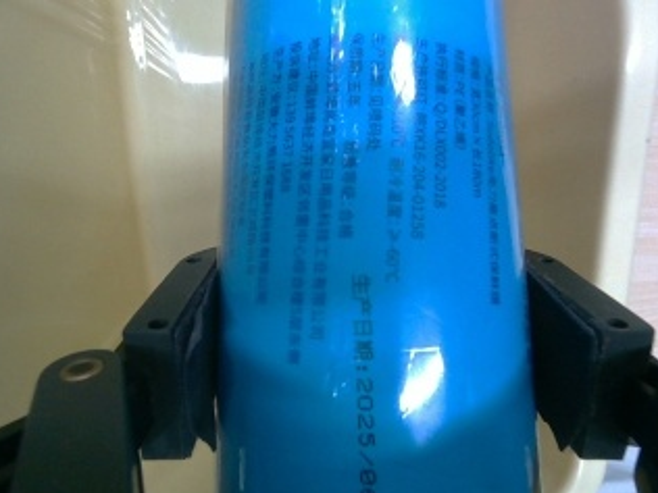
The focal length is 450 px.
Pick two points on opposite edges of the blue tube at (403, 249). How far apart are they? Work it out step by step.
Actual span ~ 5.1 cm
Endpoints: (221, 249), (521, 249)
Span in pixels = 521 - 221 = 300 px
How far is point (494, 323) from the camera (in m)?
0.070
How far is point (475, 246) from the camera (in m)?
0.070
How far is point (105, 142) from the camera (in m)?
0.200
